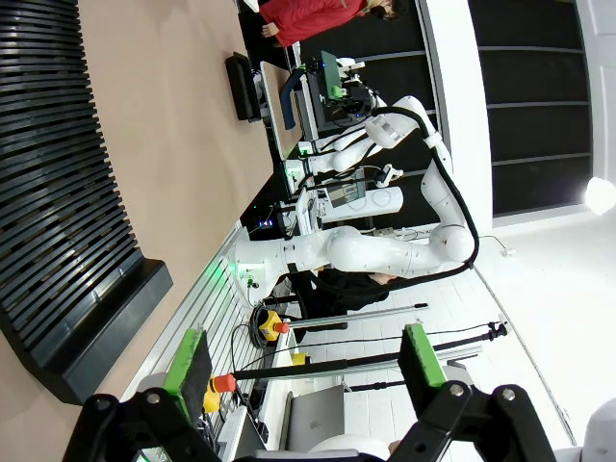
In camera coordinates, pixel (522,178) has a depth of 4682 millimetres.
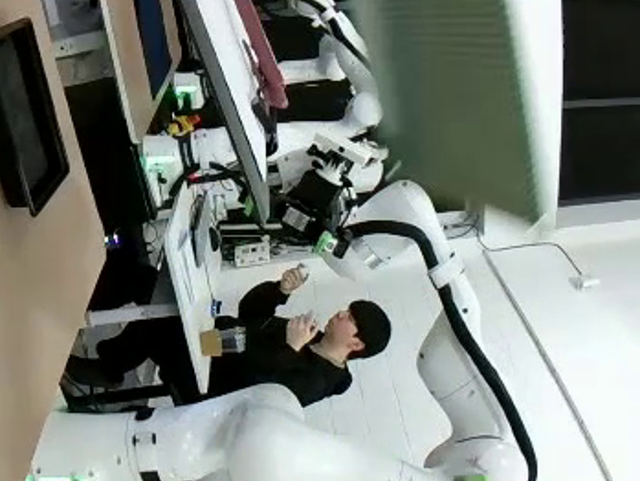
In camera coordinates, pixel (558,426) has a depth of 3416 millimetres.
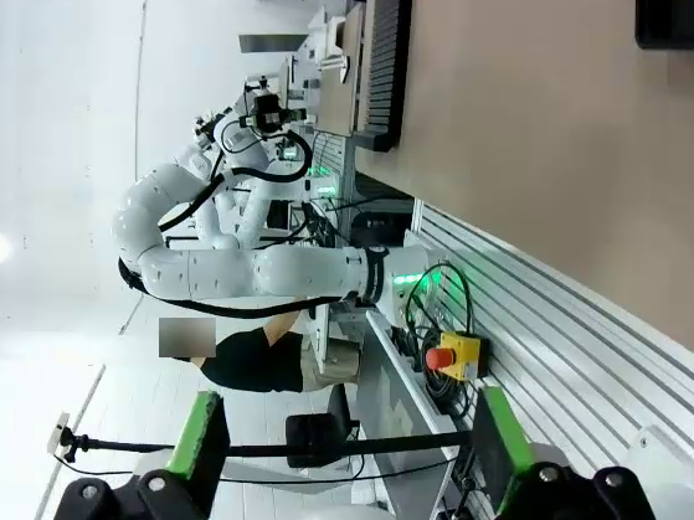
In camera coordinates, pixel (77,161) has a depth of 4597 millimetres.
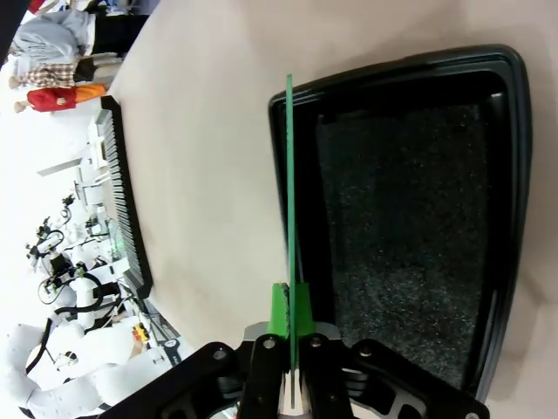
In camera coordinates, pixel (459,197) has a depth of 122 millimetres.
